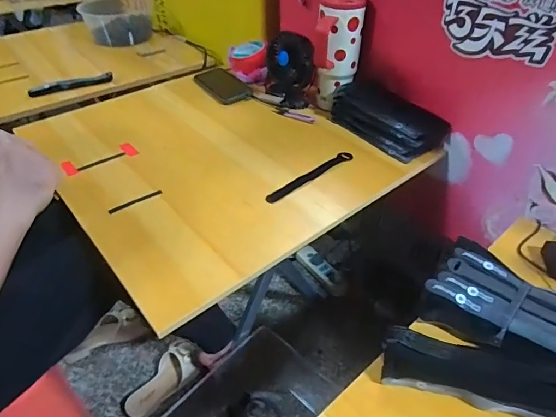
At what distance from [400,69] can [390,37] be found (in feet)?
0.224

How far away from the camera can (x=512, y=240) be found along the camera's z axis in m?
0.642

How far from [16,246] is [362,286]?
2.980 ft

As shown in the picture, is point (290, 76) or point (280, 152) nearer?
point (280, 152)

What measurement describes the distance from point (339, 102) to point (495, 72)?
31.0cm

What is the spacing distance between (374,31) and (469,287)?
1.916ft

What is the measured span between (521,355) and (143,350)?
873 millimetres

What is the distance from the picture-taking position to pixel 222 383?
3.026ft

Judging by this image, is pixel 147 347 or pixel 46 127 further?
pixel 147 347

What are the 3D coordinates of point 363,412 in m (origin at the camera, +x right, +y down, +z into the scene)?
(0.092, 0.219, 0.432)

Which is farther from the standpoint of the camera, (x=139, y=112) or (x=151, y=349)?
(x=151, y=349)

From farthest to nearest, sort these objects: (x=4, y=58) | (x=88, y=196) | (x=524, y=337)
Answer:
(x=4, y=58), (x=88, y=196), (x=524, y=337)

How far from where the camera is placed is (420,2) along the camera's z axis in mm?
761

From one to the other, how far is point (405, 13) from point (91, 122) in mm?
662

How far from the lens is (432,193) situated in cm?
106.4

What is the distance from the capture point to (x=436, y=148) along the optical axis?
0.818 metres

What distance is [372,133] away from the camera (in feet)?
2.649

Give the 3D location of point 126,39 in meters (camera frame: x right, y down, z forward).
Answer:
(-0.564, -0.632, 1.519)

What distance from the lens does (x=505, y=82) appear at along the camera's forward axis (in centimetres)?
67.9

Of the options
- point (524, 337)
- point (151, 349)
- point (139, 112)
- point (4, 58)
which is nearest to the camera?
point (524, 337)

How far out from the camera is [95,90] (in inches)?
44.65

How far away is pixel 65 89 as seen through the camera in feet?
3.686

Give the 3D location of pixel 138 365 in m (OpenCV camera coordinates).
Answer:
(-0.347, 0.392, 1.010)
